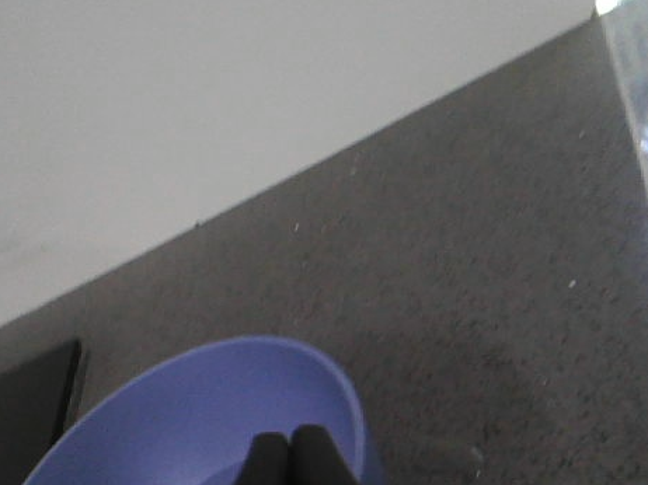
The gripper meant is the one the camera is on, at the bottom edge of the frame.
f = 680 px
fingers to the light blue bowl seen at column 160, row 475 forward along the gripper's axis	16.0 centimeters
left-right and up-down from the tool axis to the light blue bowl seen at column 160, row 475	left: 5.7 centimeters / down: 11.2 centimeters
